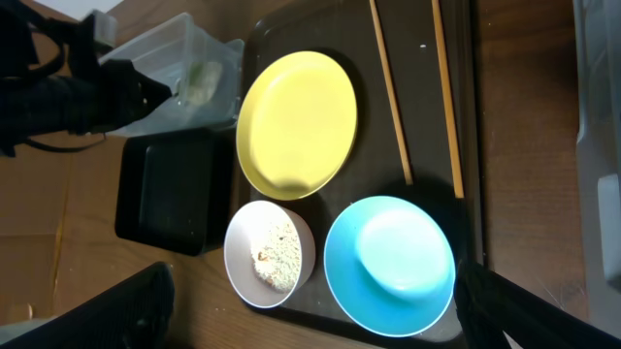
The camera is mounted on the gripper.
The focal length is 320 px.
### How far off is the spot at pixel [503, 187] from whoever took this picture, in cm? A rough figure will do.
27 cm, roughly.

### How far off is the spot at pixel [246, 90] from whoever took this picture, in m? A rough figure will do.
Maybe 0.46 m.

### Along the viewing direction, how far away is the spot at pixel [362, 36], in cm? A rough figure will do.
The camera is 36 cm from the spot at pixel [362, 36].

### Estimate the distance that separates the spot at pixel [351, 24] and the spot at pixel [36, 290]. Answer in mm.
My estimate is 997 mm.

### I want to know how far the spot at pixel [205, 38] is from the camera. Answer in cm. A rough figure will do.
I'd estimate 42 cm.

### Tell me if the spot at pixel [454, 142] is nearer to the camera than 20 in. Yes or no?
yes

